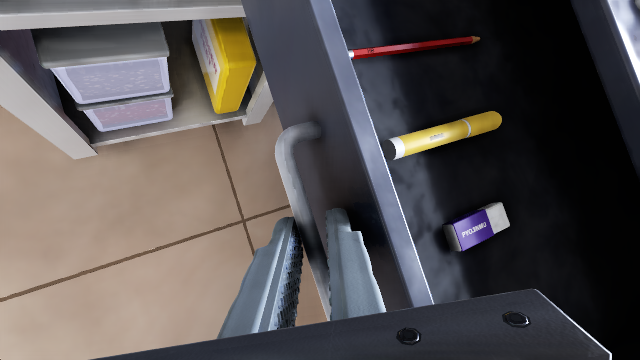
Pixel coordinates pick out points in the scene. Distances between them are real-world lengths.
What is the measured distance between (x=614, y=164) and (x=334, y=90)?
0.39m

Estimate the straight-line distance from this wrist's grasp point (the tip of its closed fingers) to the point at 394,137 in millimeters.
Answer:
105

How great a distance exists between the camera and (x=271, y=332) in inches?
2.80

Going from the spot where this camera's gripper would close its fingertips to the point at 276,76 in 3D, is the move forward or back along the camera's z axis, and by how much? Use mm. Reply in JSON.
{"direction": "forward", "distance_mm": 33}

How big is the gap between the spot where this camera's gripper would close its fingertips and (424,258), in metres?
0.11

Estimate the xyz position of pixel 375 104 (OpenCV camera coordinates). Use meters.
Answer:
(0.044, -0.060, 0.254)

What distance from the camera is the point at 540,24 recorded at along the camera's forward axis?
36.2 centimetres

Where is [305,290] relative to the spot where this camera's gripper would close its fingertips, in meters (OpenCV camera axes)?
(-0.032, 0.235, 0.588)

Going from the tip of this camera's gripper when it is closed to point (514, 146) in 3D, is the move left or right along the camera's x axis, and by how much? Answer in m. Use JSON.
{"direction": "right", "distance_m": 0.190}

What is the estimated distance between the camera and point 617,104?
0.23 m

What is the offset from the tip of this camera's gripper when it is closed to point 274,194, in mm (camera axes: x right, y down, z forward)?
(-108, 5, 601)

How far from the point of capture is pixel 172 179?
703 mm

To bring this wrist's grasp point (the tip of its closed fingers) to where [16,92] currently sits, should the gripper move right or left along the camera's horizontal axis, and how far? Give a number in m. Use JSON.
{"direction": "left", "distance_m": 0.322}

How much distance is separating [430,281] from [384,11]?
22.6cm

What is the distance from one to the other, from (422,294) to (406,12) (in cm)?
24.4

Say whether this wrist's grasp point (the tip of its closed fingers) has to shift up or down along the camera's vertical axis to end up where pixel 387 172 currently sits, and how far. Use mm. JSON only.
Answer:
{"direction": "up", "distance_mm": 34}

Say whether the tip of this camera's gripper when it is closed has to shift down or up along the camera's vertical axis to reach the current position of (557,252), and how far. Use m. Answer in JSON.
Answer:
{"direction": "down", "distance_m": 0.039}

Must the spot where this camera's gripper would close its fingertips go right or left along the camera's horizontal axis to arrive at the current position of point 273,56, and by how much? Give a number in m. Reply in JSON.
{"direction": "left", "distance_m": 0.028}

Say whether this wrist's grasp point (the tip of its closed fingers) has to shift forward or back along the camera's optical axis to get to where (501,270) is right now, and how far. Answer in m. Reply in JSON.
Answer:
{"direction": "forward", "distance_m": 0.091}

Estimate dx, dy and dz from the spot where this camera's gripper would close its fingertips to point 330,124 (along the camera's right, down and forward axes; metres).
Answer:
(0.009, -0.059, -0.014)
